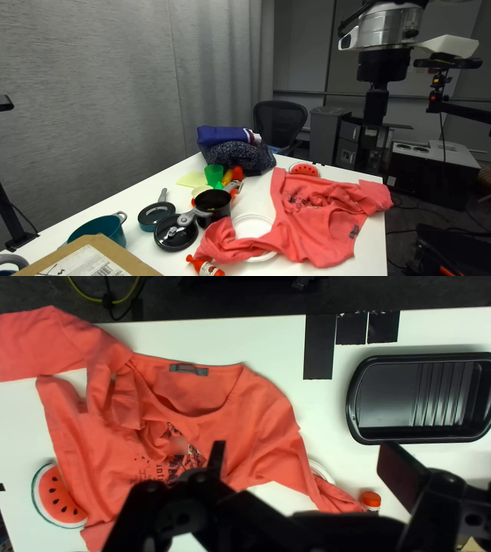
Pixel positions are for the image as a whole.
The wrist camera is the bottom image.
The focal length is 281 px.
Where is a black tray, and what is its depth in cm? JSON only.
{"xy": [354, 403], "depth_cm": 46.8}
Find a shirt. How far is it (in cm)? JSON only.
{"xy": [249, 398], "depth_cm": 48.9}
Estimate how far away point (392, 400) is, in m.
0.484
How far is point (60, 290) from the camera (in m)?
1.206
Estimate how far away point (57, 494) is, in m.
0.521
